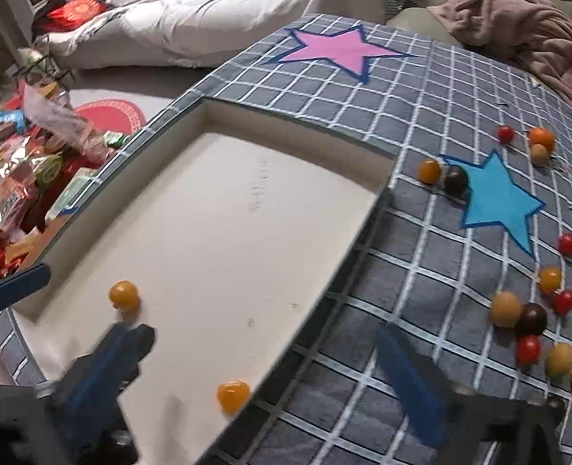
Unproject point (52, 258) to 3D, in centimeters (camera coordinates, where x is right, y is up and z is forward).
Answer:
(-19.8, -2.0, 19.6)

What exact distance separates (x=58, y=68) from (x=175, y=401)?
9.297 ft

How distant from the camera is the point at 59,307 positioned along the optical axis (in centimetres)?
19.5

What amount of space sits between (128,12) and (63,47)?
31.60 inches

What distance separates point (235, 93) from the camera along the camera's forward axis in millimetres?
338

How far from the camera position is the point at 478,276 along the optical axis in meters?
0.19

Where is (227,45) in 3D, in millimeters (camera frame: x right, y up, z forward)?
(-217, 760, 1014)

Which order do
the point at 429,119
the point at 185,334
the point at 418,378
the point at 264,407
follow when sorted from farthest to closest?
the point at 429,119 > the point at 185,334 > the point at 264,407 > the point at 418,378

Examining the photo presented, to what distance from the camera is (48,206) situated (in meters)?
0.47

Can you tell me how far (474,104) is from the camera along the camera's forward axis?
1.024 ft

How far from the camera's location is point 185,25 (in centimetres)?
100.8

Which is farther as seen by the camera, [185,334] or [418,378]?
[185,334]

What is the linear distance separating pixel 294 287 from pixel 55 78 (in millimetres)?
2957

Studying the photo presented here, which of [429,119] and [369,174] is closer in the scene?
[369,174]

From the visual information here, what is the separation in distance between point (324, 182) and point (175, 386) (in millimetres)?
193

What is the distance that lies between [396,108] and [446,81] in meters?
0.14

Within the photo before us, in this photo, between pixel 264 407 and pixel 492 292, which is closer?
pixel 264 407

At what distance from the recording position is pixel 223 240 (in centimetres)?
22.1

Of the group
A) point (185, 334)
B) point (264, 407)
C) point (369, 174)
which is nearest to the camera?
point (264, 407)

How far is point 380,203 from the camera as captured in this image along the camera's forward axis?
213 millimetres

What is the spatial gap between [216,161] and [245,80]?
6.34 inches

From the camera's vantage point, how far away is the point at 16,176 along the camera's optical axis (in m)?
0.42

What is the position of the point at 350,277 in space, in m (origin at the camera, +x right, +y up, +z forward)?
(0.044, -0.031, 0.199)
